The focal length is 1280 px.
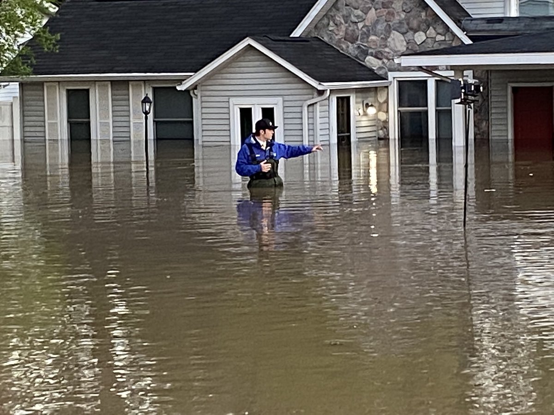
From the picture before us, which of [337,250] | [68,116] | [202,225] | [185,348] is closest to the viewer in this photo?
[185,348]

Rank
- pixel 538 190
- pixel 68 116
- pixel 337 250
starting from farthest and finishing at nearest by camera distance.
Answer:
pixel 68 116 > pixel 538 190 > pixel 337 250

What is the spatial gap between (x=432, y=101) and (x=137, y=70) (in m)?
8.62

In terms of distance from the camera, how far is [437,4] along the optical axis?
1374 inches

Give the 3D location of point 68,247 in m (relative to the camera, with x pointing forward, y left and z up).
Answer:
(13.73, 2.25, -0.43)

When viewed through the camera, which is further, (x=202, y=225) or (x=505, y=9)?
(x=505, y=9)

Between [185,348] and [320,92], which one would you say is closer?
[185,348]

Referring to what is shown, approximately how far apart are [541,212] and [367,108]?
20547 millimetres

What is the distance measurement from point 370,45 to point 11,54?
1012cm

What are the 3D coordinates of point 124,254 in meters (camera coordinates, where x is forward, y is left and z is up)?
(13.19, 1.57, -0.48)

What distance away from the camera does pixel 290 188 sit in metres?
20.4

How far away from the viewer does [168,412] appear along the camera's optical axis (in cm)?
722

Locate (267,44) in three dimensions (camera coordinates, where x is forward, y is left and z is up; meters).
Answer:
(34.28, 0.24, 4.39)

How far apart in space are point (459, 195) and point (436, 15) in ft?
56.8

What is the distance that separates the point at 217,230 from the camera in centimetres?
1502

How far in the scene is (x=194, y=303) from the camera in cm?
1036

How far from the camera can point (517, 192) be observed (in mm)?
18938

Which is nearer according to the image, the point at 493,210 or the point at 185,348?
the point at 185,348

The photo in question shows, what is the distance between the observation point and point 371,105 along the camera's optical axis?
36500 mm

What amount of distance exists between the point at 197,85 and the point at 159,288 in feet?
81.1

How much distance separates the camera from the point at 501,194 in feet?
61.2

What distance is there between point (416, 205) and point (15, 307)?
8158 mm

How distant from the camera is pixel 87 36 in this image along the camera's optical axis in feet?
132
